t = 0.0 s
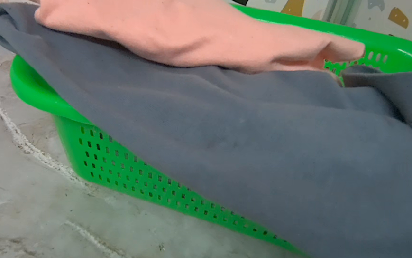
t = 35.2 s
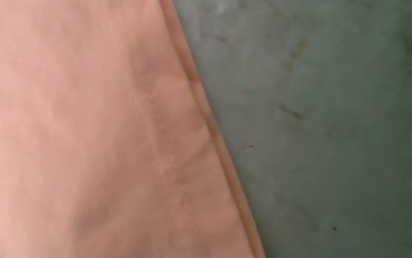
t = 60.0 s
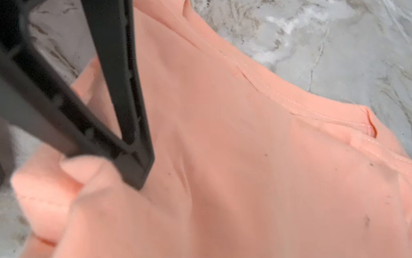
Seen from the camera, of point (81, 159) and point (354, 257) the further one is point (354, 257).
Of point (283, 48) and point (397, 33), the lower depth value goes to point (283, 48).
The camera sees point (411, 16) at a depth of 37.5 centimeters.
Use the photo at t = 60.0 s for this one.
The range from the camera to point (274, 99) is 24.8 centimeters.
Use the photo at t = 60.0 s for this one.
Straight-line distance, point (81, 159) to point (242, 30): 21.7 centimeters.
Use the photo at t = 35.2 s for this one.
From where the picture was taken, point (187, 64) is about 10.6 centimeters away.
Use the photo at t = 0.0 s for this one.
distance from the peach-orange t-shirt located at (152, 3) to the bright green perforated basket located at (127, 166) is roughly 11.1 centimeters
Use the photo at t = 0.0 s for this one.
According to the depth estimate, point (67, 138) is 22.4 centimeters from the camera.
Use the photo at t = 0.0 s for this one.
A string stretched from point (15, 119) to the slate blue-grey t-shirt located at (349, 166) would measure 30.8 centimeters.
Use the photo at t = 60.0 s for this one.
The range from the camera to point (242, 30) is 27.2 centimeters.
